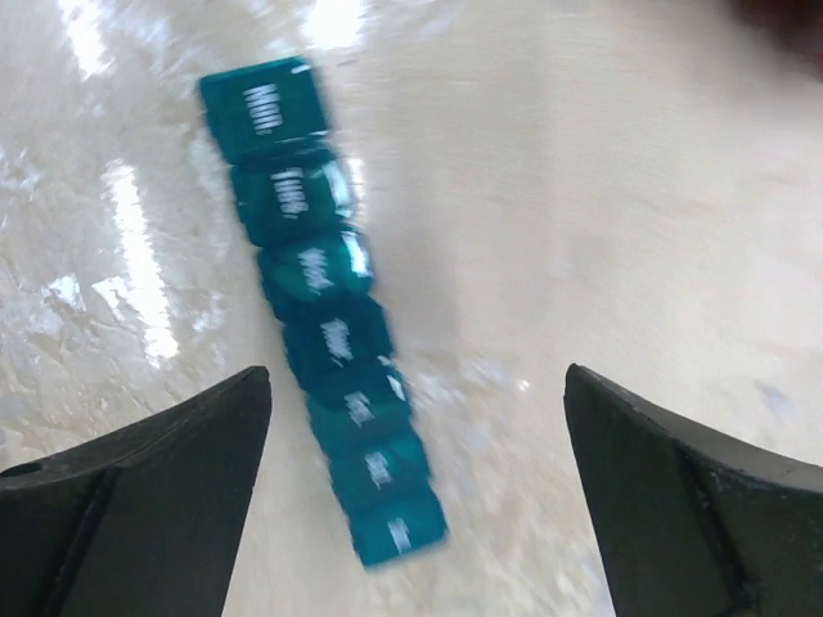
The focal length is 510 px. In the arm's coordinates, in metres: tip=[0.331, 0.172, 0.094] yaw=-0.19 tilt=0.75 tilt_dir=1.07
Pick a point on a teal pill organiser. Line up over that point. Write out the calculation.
Teal pill organiser: at (264, 108)
Where the gripper would land: (384, 342)
Offset right in the image ~ -0.040 m
Offset up in the image ~ 0.082 m
Image right, in the arm's axes = (cos(yaw), sin(yaw)) = (cos(-0.19), sin(-0.19)) = (0.982, -0.189)
Image up, in the arm's axes = (-sin(yaw), cos(yaw)) = (0.189, 0.982)
Move = offset right * image right + offset up * image up = -0.040 * (0.982, -0.189) + 0.082 * (0.189, 0.982) = (-0.024, 0.088) m
Goal = tip + move = (0.331, 0.172) + (-0.024, 0.088) = (0.307, 0.260) m
Distance to move = sqrt((-0.024)**2 + 0.088**2) = 0.091 m
Lined up already (within 0.02 m)? 0.091 >= 0.02, so no
